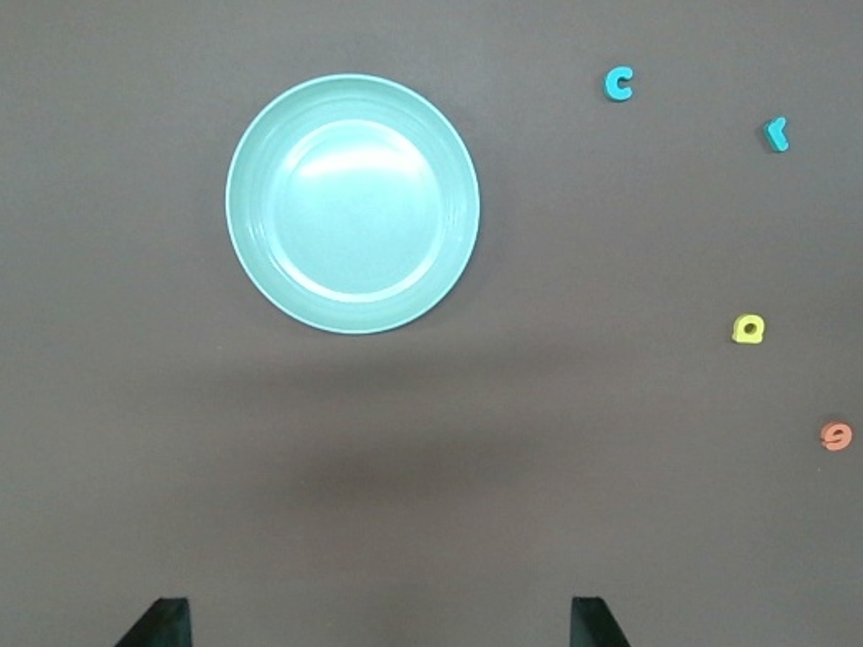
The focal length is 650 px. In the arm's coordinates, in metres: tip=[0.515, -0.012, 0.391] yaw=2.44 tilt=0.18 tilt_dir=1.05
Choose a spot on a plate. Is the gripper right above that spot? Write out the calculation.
Plate: pixel (354, 199)
Where the gripper would land: (395, 327)
Error right in the picture ≈ -0.031 m
Error up in the picture ≈ 0.101 m
Picture right, in the arm's axes = (cos(yaw), sin(yaw)) = (cos(2.44), sin(2.44)) = (-0.764, 0.645)
Picture up, in the arm's axes = (-sin(yaw), cos(yaw)) = (-0.645, -0.764)
Move = error right · picture right + error up · picture up = -0.031 · (-0.764, 0.645) + 0.101 · (-0.645, -0.764) = (-0.041, -0.097) m
Target = tip + move = (0.515, -0.012) + (-0.041, -0.097) = (0.474, -0.109) m
Length of the move = √((-0.041)² + (-0.097)²) = 0.105 m
Lined up (within 0.02 m)? 0.105 ≥ 0.02, so no
